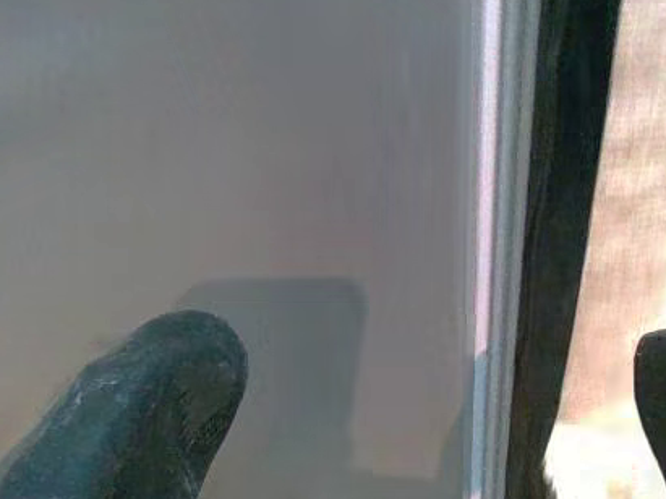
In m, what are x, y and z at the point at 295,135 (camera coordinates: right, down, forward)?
(-0.008, -0.026, 0.152)

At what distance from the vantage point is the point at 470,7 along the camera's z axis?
12.6 cm

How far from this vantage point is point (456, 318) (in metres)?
0.163

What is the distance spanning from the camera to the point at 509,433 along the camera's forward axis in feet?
0.580

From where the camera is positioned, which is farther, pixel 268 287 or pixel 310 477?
pixel 310 477

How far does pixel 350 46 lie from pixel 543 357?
0.090m

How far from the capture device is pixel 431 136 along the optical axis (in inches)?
5.55

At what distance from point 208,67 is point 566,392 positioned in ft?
0.397

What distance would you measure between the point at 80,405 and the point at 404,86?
0.094m

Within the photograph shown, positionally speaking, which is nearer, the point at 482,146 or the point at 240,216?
the point at 482,146

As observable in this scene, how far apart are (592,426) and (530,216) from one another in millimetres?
69

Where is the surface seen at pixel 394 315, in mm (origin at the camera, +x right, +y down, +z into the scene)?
(17, 17, 169)

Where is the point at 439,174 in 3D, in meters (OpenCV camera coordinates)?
(0.024, -0.017, 0.145)

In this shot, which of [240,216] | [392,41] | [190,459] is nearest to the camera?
[190,459]

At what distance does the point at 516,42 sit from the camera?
0.128 meters

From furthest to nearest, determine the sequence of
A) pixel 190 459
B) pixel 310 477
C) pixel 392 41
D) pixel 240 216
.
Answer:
pixel 310 477 > pixel 240 216 > pixel 392 41 > pixel 190 459

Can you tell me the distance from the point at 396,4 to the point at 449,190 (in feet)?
0.134

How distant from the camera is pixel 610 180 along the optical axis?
0.138 metres

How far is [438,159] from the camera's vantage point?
5.64 inches

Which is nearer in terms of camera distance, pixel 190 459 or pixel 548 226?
pixel 190 459

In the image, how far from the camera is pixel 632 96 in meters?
0.130

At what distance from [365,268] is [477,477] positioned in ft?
0.250

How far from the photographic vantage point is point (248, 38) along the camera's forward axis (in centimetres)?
14.4
